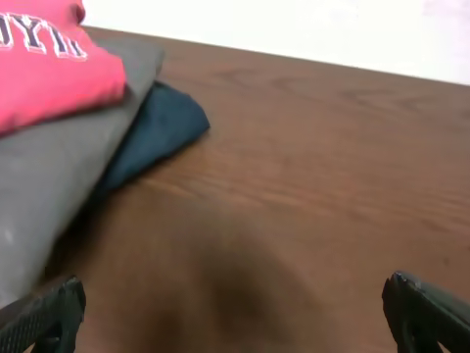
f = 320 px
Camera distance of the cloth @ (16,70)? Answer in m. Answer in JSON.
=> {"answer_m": 0.208}
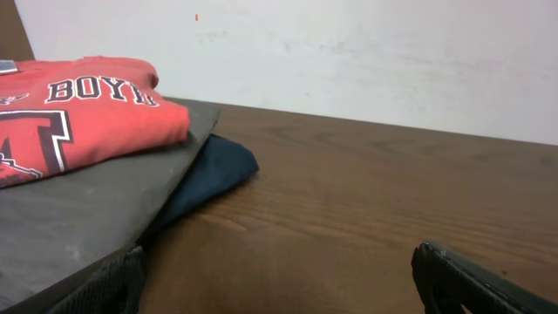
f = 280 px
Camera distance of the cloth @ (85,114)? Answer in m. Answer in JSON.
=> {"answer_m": 0.221}
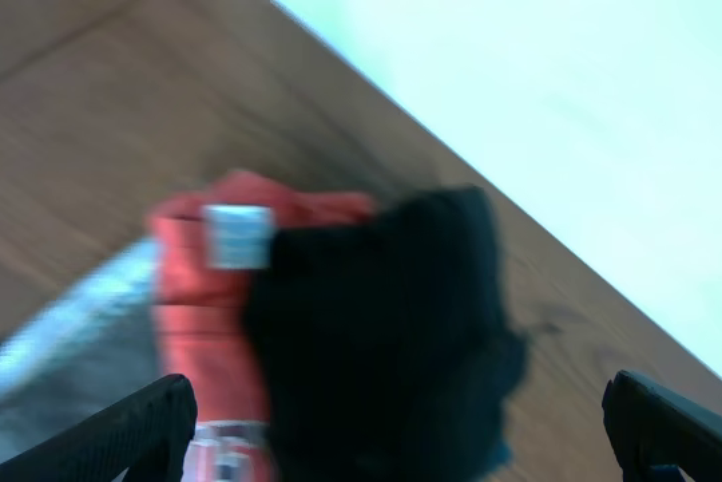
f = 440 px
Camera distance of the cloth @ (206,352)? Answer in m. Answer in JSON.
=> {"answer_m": 0.217}
